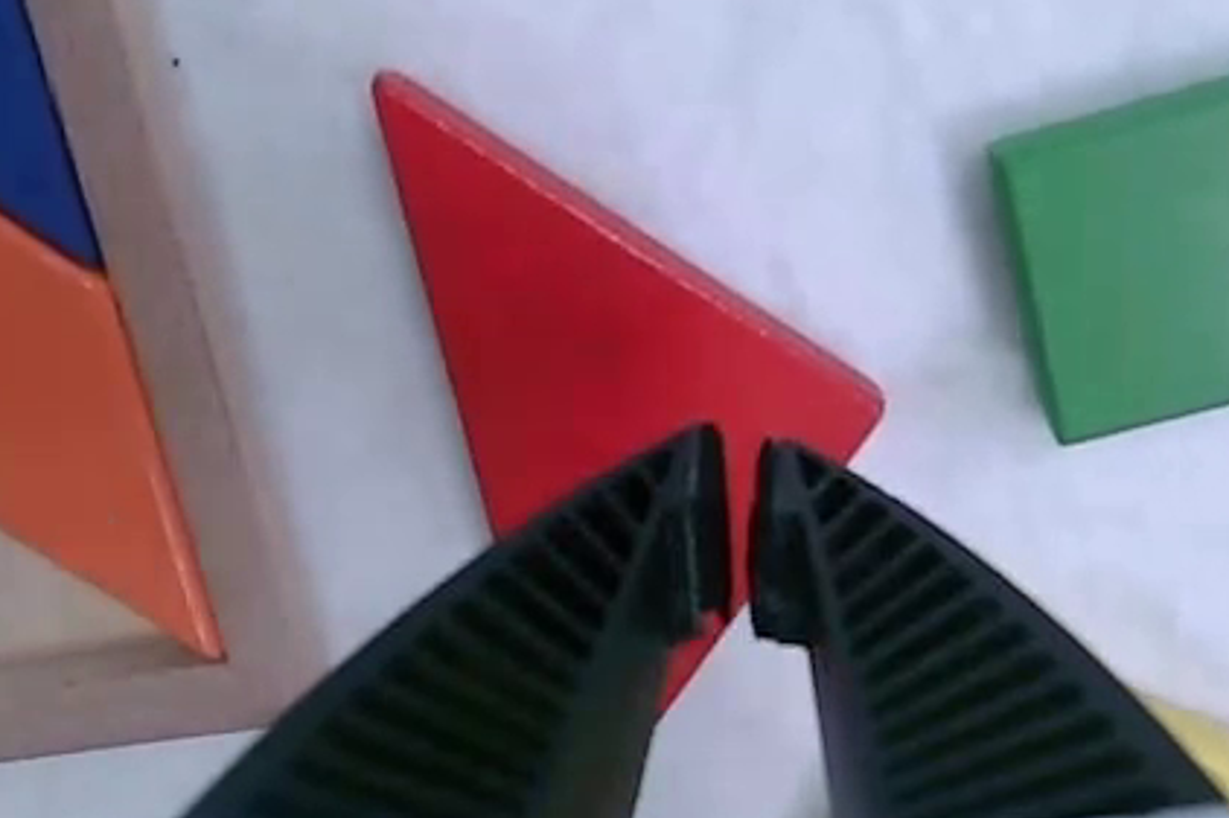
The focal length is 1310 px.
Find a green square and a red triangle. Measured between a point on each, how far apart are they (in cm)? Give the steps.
Green square: pixel (1180, 248), depth ~ 14.4 cm
Red triangle: pixel (592, 321), depth ~ 14.9 cm
Difference across the image ~ 6.6 cm
Depth difference = 14.9 - 14.4 = 0.5 cm
Straight-line distance = sqrt(difference across the image**2 + depth difference**2) = sqrt(6.6**2 + 0.5**2) = 6.6 cm
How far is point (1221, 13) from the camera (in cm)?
14.7
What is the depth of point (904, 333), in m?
0.158
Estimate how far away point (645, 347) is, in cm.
15.0
